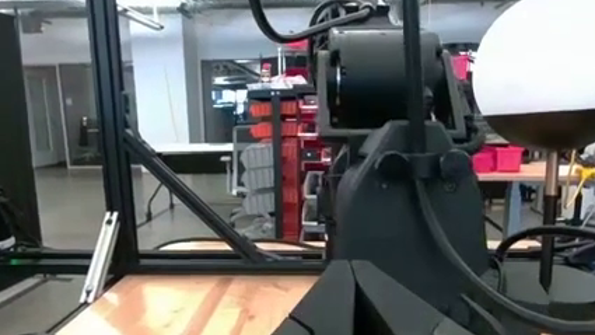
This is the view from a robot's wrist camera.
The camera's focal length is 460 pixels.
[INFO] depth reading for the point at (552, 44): 0.505 meters
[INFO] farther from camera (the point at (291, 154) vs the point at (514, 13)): the point at (291, 154)
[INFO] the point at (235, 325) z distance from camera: 0.556 meters
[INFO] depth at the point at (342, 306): 0.077 meters
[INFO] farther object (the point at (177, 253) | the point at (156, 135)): the point at (156, 135)
